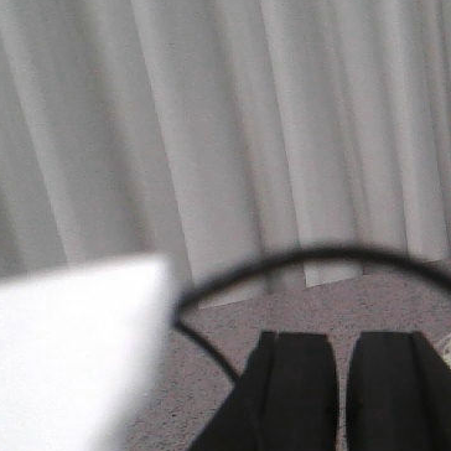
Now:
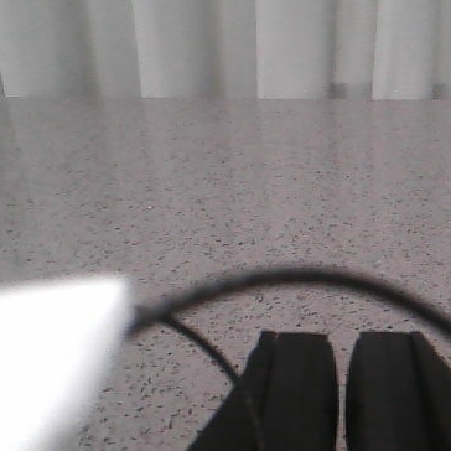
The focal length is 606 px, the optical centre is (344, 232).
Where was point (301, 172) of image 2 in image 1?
hidden
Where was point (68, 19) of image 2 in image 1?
[4, 267]
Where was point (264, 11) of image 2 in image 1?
[192, 230]
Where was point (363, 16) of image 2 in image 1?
[284, 213]
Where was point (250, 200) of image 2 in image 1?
out of view
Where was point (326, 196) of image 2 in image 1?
hidden
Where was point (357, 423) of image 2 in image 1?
on the gripper
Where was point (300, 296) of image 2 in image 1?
out of view
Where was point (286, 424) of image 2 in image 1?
on the gripper
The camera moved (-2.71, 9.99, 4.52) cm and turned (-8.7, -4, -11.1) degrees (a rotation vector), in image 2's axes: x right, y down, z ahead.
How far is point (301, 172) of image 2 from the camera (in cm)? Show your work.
In image 1: hidden, so can't triangulate
Depth ≈ 46.8 cm
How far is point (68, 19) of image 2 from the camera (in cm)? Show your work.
In image 1: (4, 267)
Lens distortion: small
With the camera's turn undone = (4, 267) rotated by (8.7, 4, 11.1) degrees = (63, 115)
Disparity in y = 115 − 19 = 96 px
Pixels from centre = 115 − 232 = -117 px
Depth = (focal length × move down − pixels from centre × move ahead) ÷ disparity = (606 × 9.99 − (-117) × 4.52) ÷ 96 = (6053.94 − (-528.84)) ÷ 96 = 6582.78 ÷ 96 = 68.6 cm
